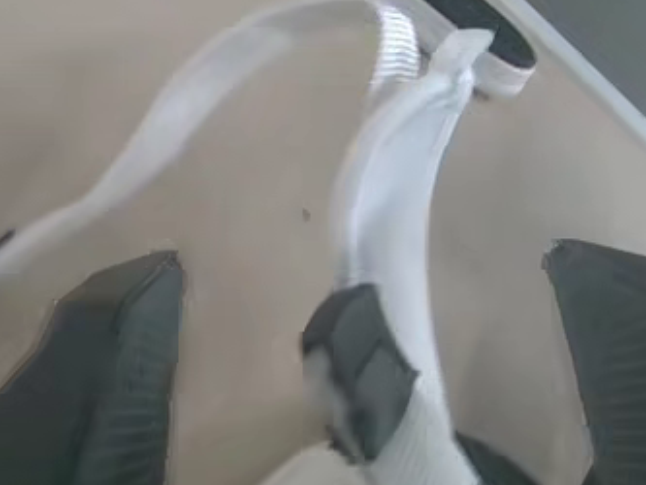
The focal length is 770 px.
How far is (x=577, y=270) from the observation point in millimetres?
95

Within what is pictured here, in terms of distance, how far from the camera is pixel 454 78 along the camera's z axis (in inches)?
5.74

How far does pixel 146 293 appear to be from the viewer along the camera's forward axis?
8.3 cm

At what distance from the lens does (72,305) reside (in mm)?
81

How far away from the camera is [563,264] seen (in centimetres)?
9.9
